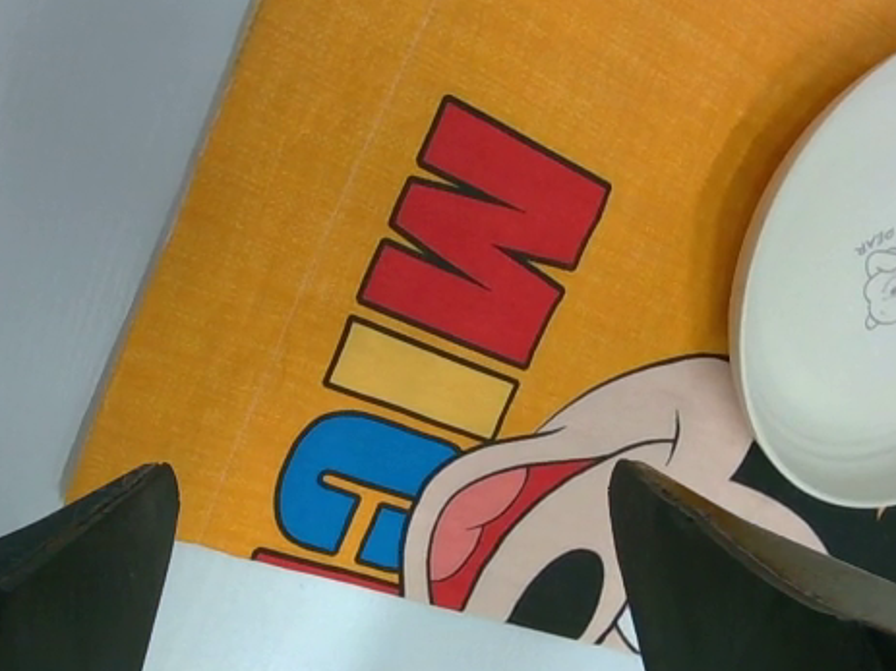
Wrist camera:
Prompt: Is the plate at (864,292) positioned to the left or right of the gripper in this frame? Tell me briefly.
Response: Confirmed: right.

Prompt: remaining end effector advance to the plate at (864,292), in metres? No need to be exact. Tell me briefly.
Response: Something like 0.16 metres.

